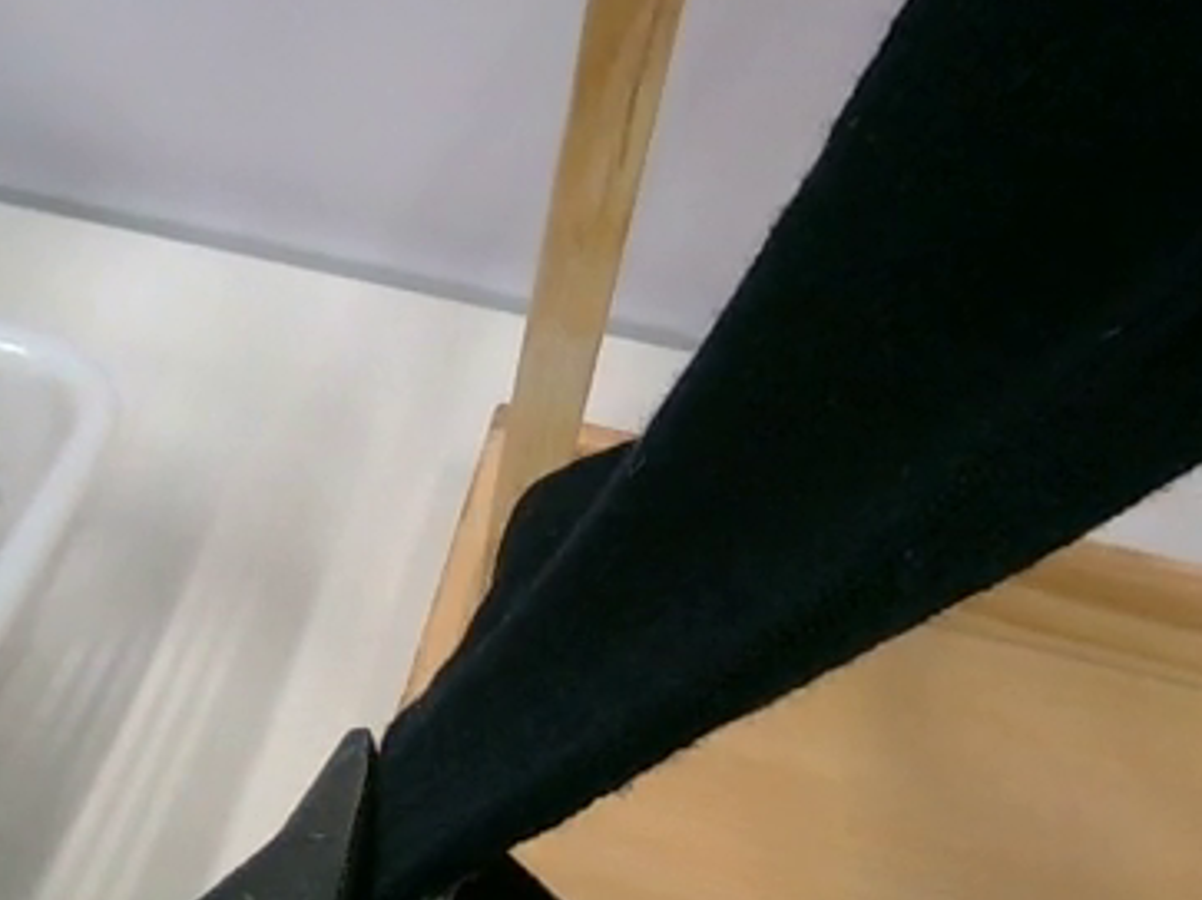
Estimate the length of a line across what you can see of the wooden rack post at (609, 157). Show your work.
Physical size: about 1.6 cm
Edges: (560, 145), (641, 165)
Apparent size = sqrt((641 - 560)^2 + (165 - 145)^2) = 83 px
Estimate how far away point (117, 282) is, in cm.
60.0
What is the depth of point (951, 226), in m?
0.087
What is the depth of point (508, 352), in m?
0.589
